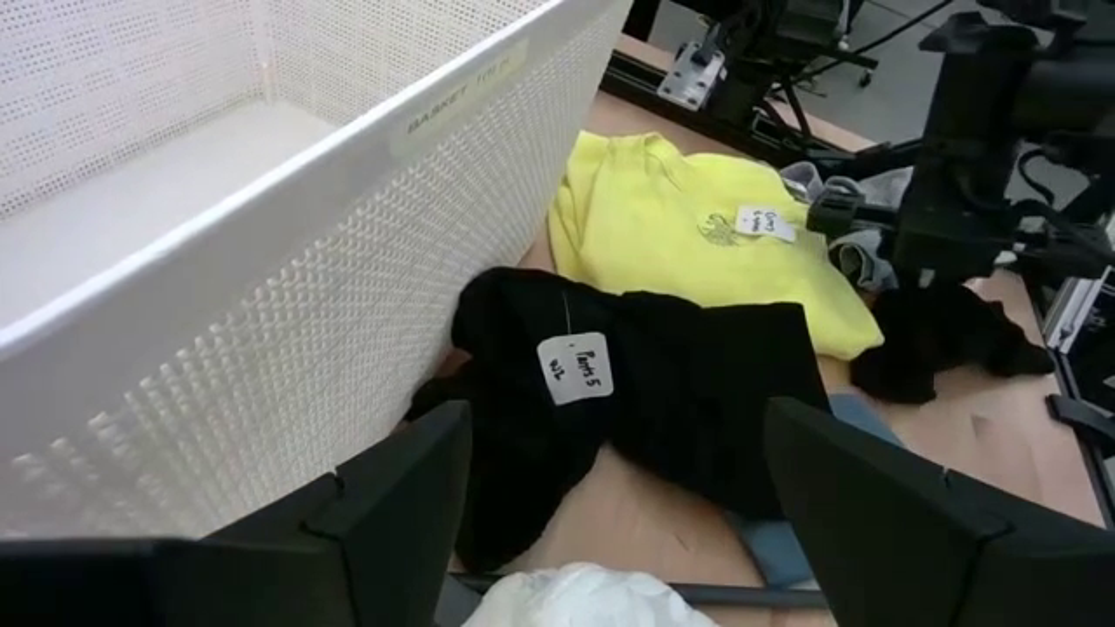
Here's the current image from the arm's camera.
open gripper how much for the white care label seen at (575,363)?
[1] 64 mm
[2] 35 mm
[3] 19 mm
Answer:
2
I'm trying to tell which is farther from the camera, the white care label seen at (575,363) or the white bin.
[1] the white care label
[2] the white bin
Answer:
1
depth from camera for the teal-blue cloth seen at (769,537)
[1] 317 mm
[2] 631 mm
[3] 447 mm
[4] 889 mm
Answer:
1
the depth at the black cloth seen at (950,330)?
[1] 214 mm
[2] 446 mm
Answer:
2
